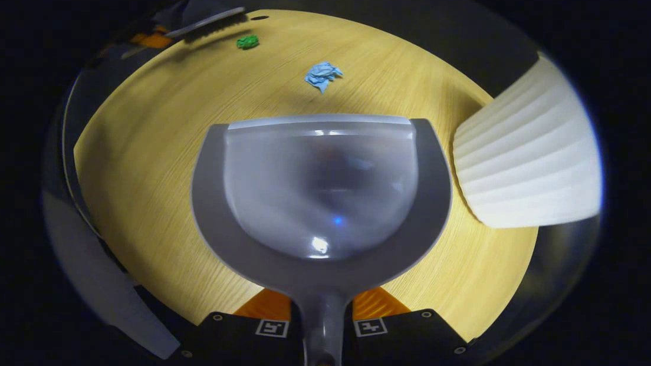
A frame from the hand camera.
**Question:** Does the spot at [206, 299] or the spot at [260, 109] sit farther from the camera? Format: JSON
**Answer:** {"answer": "spot at [260, 109]"}

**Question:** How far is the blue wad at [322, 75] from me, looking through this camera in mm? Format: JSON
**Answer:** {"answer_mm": 213}

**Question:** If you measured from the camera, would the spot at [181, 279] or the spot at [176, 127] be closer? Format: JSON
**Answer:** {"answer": "spot at [181, 279]"}

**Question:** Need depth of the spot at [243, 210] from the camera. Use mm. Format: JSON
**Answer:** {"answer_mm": 154}

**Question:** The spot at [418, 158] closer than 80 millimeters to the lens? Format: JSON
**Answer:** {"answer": false}

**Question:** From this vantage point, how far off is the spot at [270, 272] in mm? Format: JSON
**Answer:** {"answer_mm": 117}

